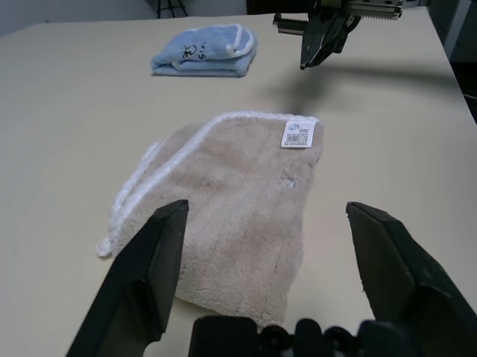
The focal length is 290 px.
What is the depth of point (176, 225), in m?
0.102
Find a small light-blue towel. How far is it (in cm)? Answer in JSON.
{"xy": [218, 50], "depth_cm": 44.6}
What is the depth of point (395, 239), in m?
0.091
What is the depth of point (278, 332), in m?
0.064
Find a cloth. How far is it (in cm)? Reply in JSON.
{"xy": [246, 185], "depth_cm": 23.6}
